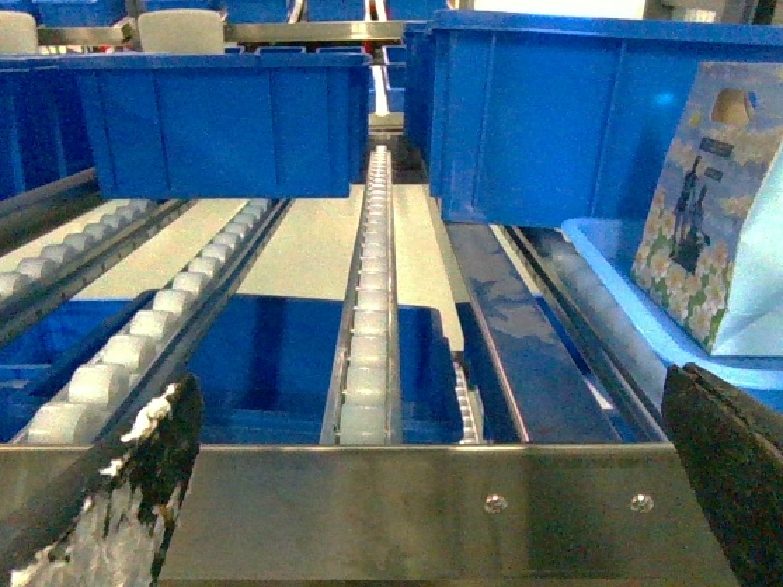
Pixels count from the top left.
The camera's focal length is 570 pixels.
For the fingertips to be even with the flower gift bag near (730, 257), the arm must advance 0.18 m.
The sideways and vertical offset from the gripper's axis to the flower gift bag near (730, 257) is 0.17 m right and 0.08 m down.
